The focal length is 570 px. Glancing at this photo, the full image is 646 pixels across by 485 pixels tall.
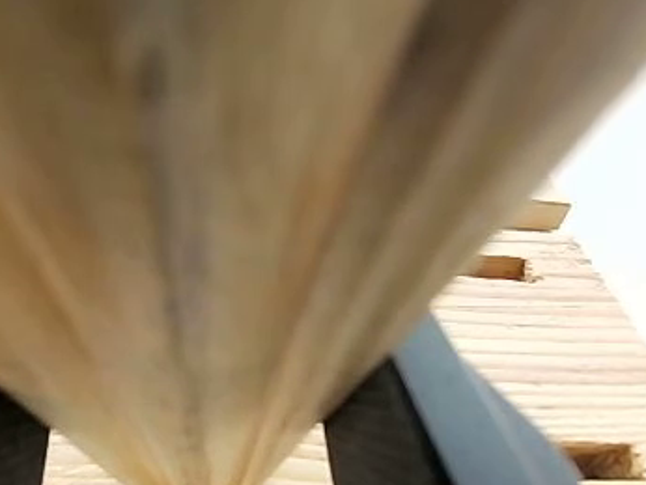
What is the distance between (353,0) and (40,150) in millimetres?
25

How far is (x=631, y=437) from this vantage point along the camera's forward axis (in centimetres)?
16.1

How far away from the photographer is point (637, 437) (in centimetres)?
16.3

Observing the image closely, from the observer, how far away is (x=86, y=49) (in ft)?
0.119

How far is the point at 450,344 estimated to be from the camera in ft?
0.243

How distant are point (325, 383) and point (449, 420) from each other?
0.015 meters

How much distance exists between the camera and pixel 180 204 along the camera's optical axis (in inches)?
1.85

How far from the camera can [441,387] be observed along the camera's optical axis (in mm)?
68

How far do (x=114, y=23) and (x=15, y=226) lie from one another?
0.021 m

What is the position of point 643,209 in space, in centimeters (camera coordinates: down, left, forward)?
(-1.6, -15.7, 32.3)

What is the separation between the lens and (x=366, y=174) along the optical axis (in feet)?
0.161

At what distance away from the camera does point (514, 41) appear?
0.143 feet

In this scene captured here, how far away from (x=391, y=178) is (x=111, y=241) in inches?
0.99

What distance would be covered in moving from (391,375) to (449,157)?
29 mm

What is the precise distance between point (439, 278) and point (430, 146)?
19mm

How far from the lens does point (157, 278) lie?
0.172ft

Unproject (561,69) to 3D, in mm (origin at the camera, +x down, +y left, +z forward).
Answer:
(-13, -17, 47)

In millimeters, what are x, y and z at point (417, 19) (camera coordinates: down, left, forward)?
(-15, -6, 41)
